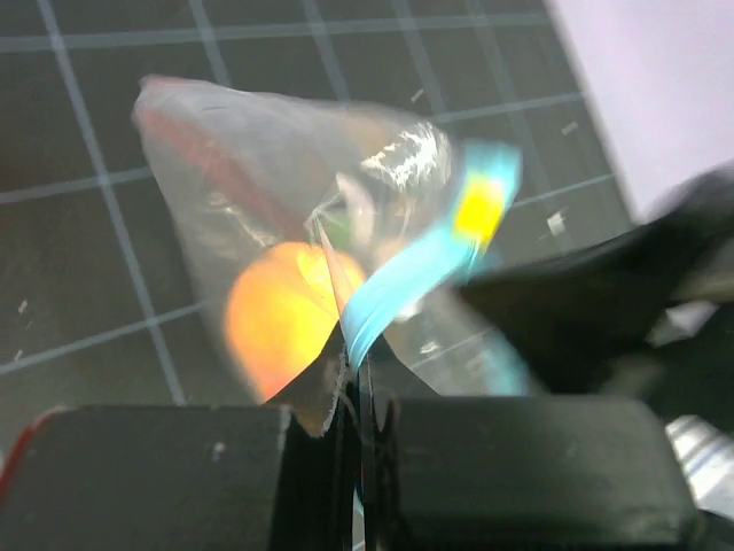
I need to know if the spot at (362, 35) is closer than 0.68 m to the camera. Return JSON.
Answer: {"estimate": true}
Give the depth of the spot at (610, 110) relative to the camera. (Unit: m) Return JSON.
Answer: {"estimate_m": 0.592}
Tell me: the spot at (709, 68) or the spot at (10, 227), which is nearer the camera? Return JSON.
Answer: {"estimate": "spot at (10, 227)"}
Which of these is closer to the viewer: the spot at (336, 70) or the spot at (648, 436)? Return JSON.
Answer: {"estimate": "spot at (648, 436)"}
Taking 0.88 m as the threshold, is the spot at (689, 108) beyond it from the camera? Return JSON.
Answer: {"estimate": false}
